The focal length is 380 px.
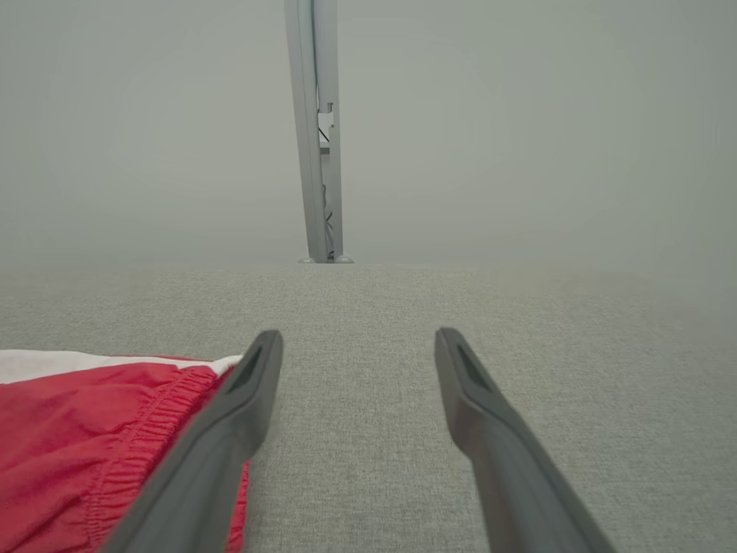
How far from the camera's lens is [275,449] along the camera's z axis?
0.196 meters

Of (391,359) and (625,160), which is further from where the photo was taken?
(625,160)

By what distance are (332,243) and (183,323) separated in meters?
0.443

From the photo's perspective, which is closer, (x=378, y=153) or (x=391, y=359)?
(x=391, y=359)

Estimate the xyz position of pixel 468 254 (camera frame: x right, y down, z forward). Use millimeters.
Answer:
(186, -41, 720)

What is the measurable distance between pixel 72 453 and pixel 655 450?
11.52 inches

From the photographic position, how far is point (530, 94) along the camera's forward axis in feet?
1.972

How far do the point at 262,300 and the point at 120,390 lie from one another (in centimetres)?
16.9

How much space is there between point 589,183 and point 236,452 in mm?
732

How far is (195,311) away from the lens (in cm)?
31.6

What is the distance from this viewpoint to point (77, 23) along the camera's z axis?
553mm

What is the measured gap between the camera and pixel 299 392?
234mm

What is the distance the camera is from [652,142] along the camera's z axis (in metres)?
0.624

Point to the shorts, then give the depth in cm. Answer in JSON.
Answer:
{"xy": [39, 445], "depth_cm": 15.0}

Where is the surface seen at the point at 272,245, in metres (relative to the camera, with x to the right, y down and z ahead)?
(-0.181, -0.059, 0.712)

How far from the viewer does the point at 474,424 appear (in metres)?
0.077

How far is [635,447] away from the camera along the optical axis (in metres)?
0.210
